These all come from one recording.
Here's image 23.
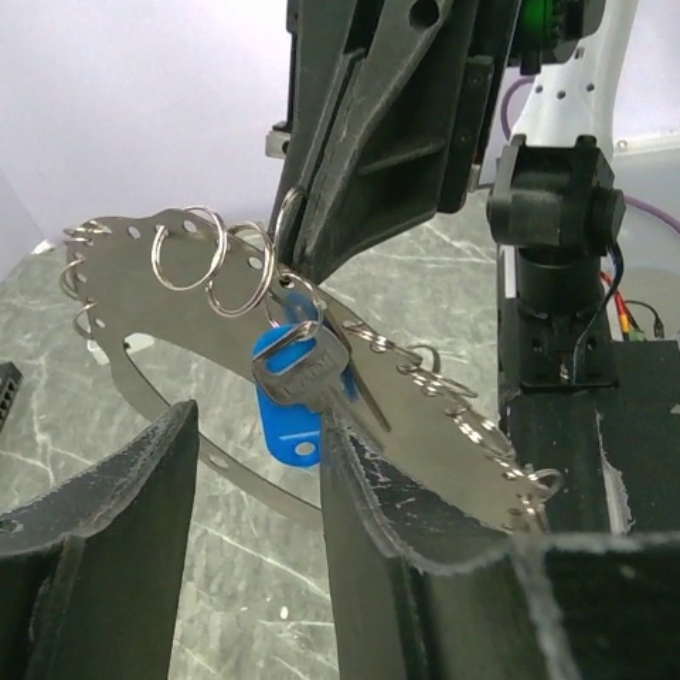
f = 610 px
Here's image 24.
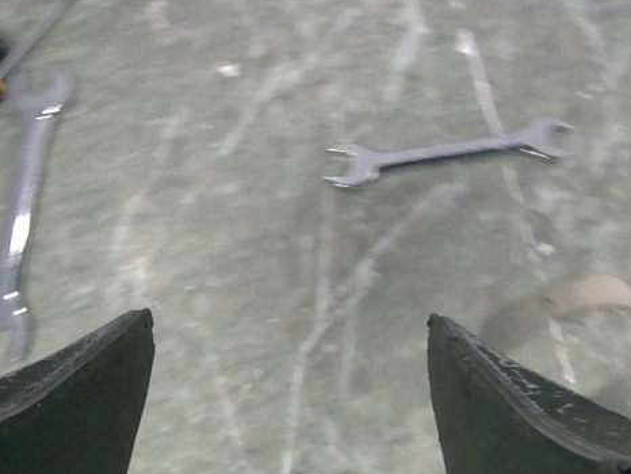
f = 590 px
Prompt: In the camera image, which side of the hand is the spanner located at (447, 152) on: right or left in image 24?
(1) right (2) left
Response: 1

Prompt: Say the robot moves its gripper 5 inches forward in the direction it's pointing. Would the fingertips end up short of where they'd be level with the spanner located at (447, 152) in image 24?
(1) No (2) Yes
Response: 2

